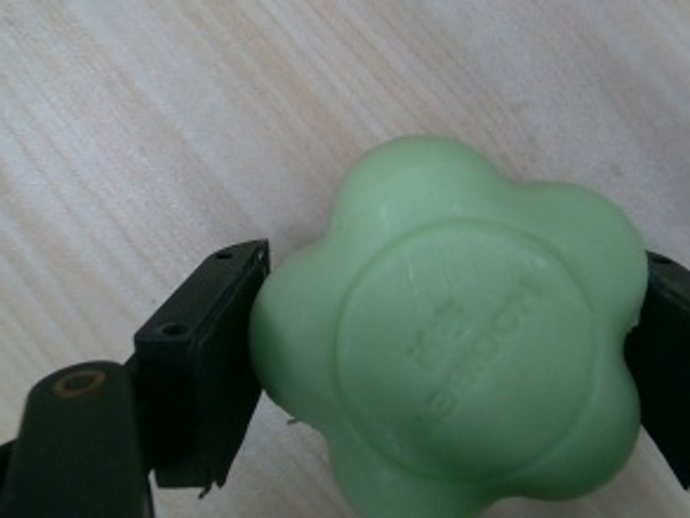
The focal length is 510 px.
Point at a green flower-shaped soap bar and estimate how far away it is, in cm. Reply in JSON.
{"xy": [443, 321], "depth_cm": 6.8}
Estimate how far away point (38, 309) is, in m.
0.11
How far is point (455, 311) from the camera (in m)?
0.07
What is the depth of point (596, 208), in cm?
7.6
